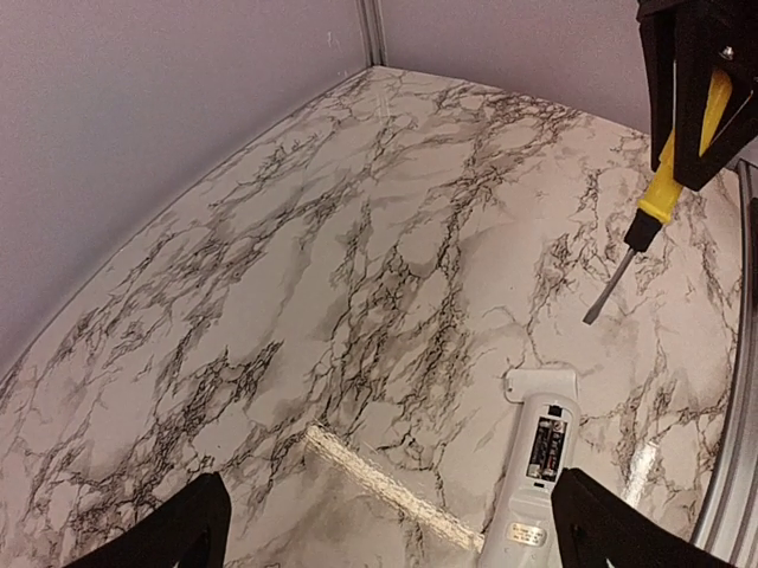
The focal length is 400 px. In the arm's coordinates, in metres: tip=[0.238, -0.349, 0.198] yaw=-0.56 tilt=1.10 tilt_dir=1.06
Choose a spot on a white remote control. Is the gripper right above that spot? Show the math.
White remote control: at (519, 539)
Going straight down, the gripper lands at: (420, 541)
Gap right in the picture ~ 0.064 m
Gap up in the picture ~ -0.006 m
Picture right, in the arm's axes = (cos(yaw), sin(yaw)) = (cos(-0.56), sin(-0.56)) = (0.847, -0.531)
Picture up, in the arm's axes = (-sin(yaw), cos(yaw)) = (0.531, 0.847)
Move = gap right * picture right + gap up * picture up = 0.064 * (0.847, -0.531) + (-0.006) * (0.531, 0.847) = (0.051, -0.039) m
Goal = tip + move = (0.238, -0.349) + (0.051, -0.039) = (0.289, -0.388) m
Length of the move = sqrt(0.051**2 + (-0.039)**2) = 0.064 m
Lined up (within 0.02 m)? 0.064 >= 0.02, so no
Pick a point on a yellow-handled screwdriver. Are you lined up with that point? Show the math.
Yellow-handled screwdriver: at (656, 206)
Going straight down, the gripper lands at: (420, 541)
Gap right in the picture ~ 0.124 m
Gap up in the picture ~ 0.109 m
Picture right, in the arm's axes = (cos(yaw), sin(yaw)) = (cos(-0.56), sin(-0.56)) = (0.847, -0.531)
Picture up, in the arm's axes = (-sin(yaw), cos(yaw)) = (0.531, 0.847)
Move = gap right * picture right + gap up * picture up = 0.124 * (0.847, -0.531) + 0.109 * (0.531, 0.847) = (0.163, 0.026) m
Goal = tip + move = (0.238, -0.349) + (0.163, 0.026) = (0.401, -0.323) m
Length of the move = sqrt(0.163**2 + 0.026**2) = 0.165 m
Lined up (within 0.02 m)? 0.165 >= 0.02, so no
